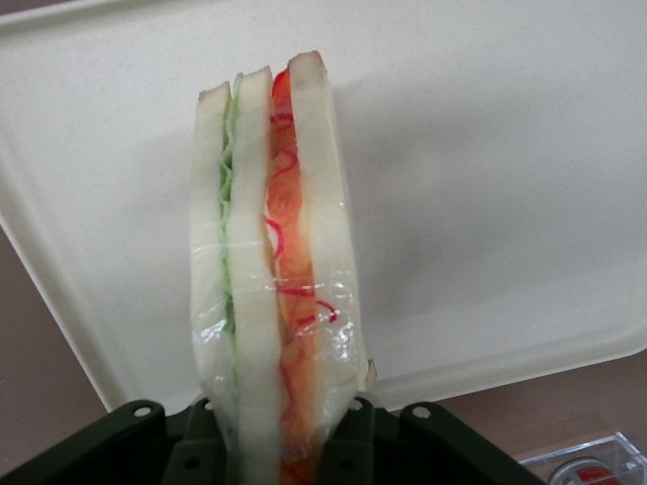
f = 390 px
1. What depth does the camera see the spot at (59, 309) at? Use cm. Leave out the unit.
22.5
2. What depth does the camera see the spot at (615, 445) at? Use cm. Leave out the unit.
32.2
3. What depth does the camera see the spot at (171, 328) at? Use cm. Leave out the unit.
24.2
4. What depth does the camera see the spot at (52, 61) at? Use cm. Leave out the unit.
18.2
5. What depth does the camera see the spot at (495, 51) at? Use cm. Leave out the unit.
19.8
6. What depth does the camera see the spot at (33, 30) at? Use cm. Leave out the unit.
17.7
